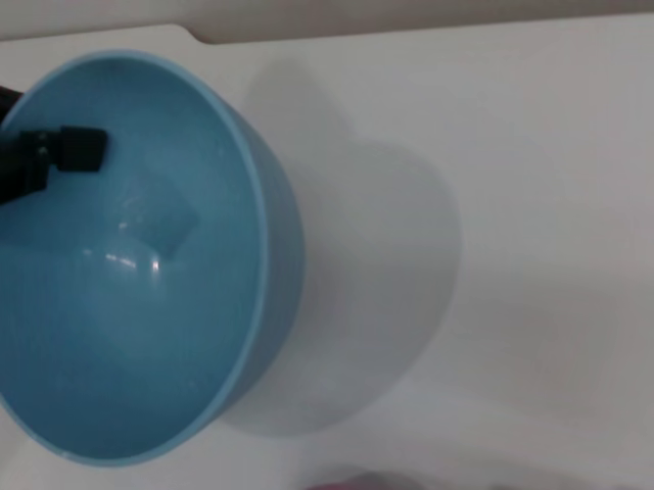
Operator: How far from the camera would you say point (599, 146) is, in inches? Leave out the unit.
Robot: 11.1
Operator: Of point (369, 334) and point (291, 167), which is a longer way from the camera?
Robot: point (291, 167)
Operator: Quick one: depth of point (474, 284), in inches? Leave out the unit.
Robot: 10.9
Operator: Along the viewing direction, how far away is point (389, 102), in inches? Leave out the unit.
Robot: 13.8
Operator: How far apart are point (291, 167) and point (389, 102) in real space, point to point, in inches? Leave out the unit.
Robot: 2.7
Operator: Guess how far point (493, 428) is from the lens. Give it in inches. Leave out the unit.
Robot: 9.6
